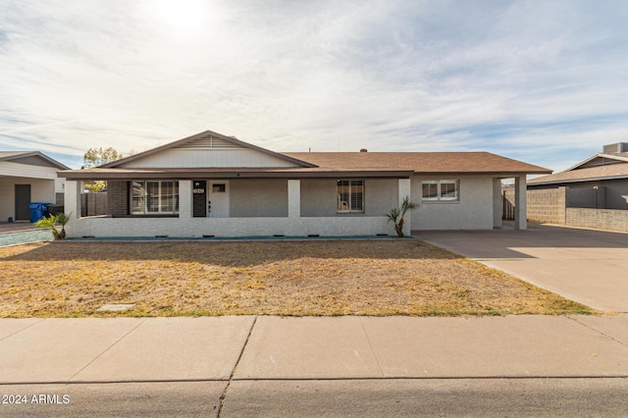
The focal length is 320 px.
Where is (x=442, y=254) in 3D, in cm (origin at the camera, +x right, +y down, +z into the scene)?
(388, 138, 970)

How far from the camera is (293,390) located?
3.11 meters

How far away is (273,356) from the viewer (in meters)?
3.68

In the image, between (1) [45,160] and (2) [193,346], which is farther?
(1) [45,160]

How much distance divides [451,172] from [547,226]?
802cm

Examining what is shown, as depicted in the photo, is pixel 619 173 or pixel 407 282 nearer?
pixel 407 282

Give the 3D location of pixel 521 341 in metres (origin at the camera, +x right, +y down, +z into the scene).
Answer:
(2.59, 1.66, 4.00)

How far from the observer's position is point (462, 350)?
3785mm

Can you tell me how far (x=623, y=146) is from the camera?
82.5 ft

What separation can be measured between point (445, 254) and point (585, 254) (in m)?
4.27

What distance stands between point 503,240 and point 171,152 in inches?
583

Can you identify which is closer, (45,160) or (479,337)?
(479,337)

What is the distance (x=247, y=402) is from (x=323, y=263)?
18.8 feet

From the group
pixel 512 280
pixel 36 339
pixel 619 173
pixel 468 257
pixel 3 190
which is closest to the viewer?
pixel 36 339

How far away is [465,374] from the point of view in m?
3.32

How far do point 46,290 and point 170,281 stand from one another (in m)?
2.18

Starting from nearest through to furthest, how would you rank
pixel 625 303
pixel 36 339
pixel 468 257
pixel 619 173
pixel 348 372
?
pixel 348 372, pixel 36 339, pixel 625 303, pixel 468 257, pixel 619 173

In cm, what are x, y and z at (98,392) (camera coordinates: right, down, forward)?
(-206, 176, 306)

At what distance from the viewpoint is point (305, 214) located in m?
16.0

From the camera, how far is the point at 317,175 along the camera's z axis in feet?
43.3

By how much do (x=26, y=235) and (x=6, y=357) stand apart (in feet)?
44.8

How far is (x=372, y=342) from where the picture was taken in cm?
400

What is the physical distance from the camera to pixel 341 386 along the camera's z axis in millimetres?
3164
